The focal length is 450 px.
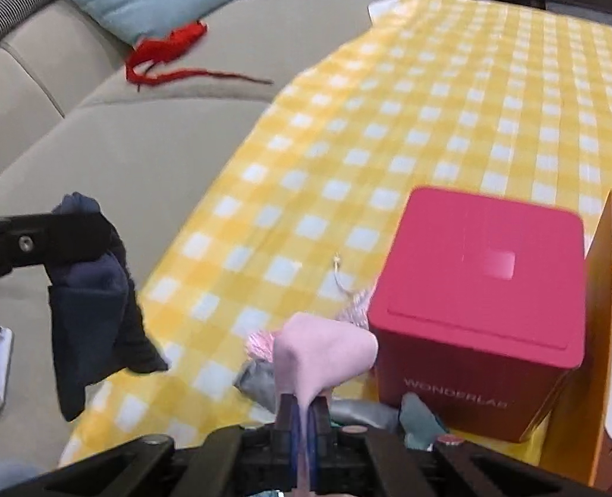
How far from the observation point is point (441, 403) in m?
0.254

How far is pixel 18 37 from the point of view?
853 mm

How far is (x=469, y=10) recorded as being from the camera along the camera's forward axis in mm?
832

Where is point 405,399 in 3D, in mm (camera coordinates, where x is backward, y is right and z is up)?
(-254, 61, -90)

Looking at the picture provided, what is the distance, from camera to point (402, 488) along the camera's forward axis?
70mm

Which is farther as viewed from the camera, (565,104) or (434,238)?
(565,104)

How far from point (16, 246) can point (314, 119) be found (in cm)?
52.2

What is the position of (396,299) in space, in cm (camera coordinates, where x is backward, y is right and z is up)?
(-22.8, 4.7, -2.6)

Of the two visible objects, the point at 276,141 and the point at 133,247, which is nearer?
the point at 133,247

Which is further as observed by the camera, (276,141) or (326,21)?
(326,21)

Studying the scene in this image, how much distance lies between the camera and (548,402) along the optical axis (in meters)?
0.208

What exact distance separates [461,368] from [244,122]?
1.735ft

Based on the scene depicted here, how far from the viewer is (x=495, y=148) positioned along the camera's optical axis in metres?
0.482

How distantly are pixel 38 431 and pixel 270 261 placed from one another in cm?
28.7

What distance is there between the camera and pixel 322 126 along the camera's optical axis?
576mm

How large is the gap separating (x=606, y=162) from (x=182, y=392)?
0.516 meters

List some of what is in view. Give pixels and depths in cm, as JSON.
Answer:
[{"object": "dark blue sock", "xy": [98, 311], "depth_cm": 14.0}, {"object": "pink sock", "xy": [321, 356], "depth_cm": 15.5}]

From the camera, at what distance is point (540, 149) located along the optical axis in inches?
18.42
